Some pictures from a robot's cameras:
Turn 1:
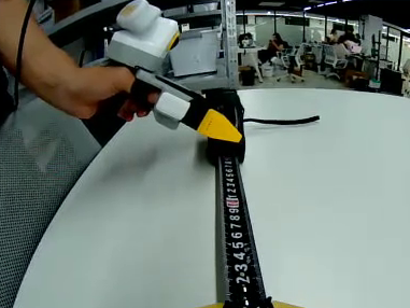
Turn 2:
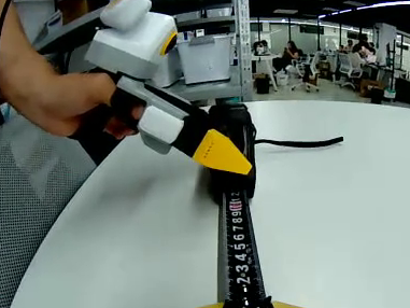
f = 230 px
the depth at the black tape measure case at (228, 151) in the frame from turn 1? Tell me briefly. 26.8 cm or so.
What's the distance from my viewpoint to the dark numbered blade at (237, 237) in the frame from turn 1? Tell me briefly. About 14.9 cm from the camera.
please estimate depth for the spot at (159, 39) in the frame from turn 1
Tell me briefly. Around 23.8 cm.
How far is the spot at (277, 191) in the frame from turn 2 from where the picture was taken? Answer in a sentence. The camera is 22.6 cm from the spot at (277, 191) in the frame from turn 2.
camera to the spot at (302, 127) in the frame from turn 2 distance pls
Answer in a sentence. That's 38.3 cm.
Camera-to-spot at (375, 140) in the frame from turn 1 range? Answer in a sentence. The spot at (375, 140) in the frame from turn 1 sits about 29.9 cm away.
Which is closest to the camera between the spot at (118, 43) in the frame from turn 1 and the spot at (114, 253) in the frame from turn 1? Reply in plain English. Going with the spot at (114, 253) in the frame from turn 1.
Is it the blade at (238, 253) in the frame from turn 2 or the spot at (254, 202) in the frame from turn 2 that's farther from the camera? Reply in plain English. The spot at (254, 202) in the frame from turn 2, I'd say.
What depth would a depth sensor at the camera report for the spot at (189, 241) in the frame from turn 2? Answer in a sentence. It's about 18.4 cm away.
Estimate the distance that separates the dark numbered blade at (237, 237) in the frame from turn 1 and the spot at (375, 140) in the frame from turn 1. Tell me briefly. approx 31.0 cm
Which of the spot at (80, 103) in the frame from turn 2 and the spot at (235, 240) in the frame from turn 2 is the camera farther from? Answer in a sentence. That's the spot at (80, 103) in the frame from turn 2.
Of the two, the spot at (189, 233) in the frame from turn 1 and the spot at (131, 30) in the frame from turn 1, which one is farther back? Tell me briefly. Farther: the spot at (131, 30) in the frame from turn 1
